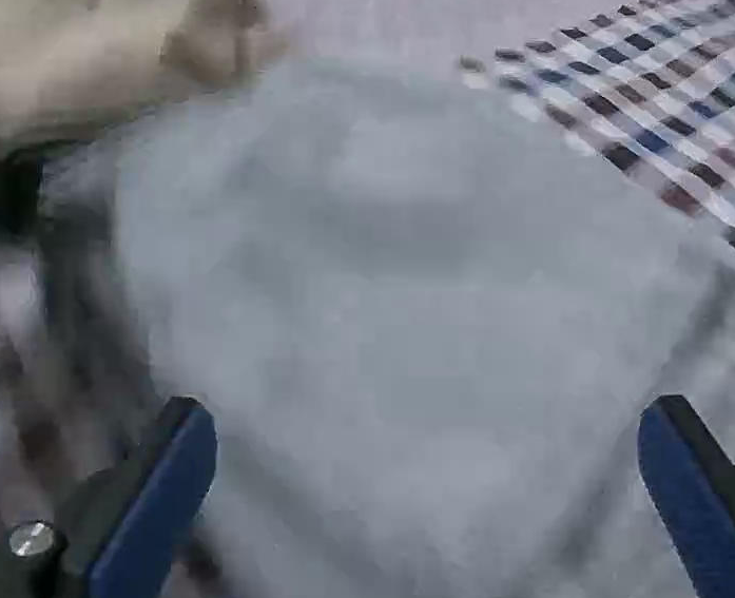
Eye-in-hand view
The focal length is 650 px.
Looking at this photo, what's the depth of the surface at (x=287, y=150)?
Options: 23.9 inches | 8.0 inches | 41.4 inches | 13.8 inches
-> 13.8 inches
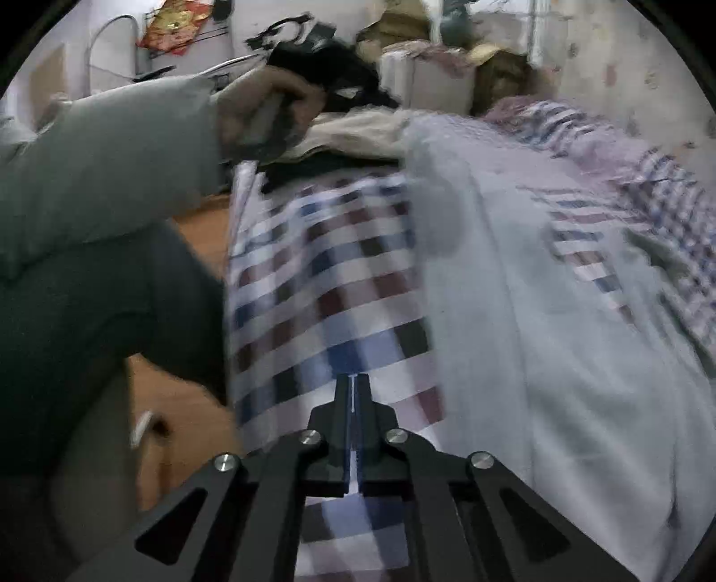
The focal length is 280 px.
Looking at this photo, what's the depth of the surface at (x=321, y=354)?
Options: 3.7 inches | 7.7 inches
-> 7.7 inches
